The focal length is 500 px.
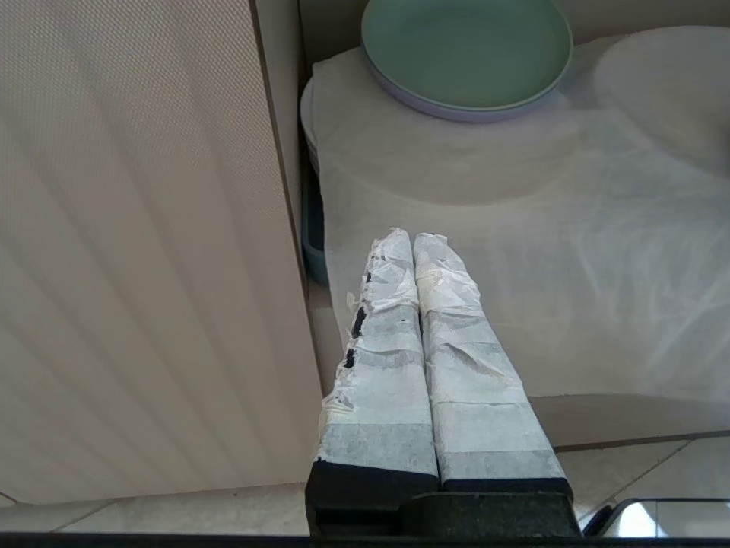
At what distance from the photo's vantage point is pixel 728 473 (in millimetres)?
703

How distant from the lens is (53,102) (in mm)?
220

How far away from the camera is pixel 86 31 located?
0.197 m

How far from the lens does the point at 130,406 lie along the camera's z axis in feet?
1.524

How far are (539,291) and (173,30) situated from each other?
30.0cm

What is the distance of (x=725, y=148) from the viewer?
414 millimetres

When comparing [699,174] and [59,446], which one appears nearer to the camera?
[699,174]

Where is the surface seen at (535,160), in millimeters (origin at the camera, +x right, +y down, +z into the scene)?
(141, -93, 408)

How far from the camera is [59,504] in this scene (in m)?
0.711

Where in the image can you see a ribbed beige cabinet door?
(80, 244)

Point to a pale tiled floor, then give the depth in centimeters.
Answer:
(681, 472), 70.5 centimeters

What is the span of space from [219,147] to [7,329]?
24.3 cm

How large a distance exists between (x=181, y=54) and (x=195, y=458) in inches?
19.83

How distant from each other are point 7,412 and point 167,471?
0.209m

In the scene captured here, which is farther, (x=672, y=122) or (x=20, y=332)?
(x=672, y=122)

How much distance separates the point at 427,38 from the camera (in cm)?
49.6

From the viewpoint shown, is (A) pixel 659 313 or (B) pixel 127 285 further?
(A) pixel 659 313

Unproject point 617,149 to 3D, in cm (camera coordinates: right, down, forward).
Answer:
(21.3, -10.5, 41.5)

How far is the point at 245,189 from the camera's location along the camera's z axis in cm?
26.5
